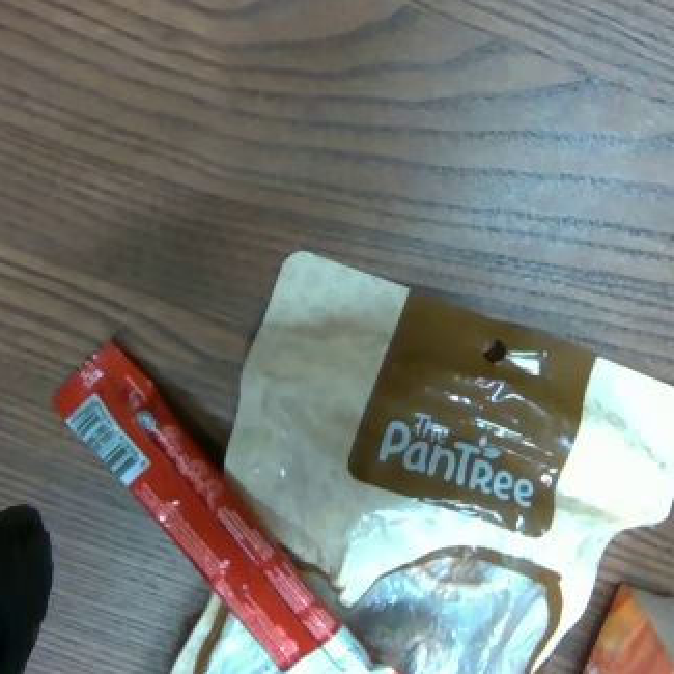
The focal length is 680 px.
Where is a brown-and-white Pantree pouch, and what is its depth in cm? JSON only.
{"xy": [448, 453], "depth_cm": 22.0}
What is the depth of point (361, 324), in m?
0.23
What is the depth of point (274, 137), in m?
0.23
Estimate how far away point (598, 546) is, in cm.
23.8
